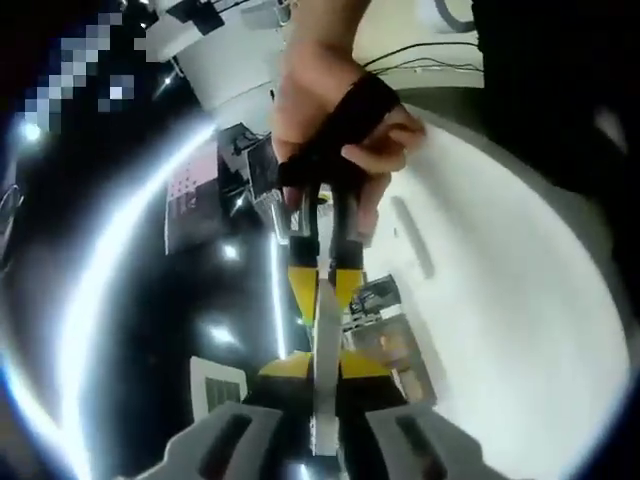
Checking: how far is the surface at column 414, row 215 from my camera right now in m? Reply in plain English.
The distance between the camera and the surface at column 414, row 215 comes out to 0.24 m.

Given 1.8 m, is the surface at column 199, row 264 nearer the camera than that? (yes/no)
No.

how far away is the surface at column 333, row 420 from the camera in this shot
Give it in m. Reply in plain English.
Measured from the camera, the surface at column 333, row 420 is 0.07 m away.

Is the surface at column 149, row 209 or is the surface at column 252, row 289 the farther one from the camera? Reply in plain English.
Between the surface at column 252, row 289 and the surface at column 149, row 209, the one that lies farther from the camera is the surface at column 252, row 289.

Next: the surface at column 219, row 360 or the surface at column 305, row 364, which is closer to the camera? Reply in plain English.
In the comparison between the surface at column 219, row 360 and the surface at column 305, row 364, the closer to the camera is the surface at column 305, row 364.

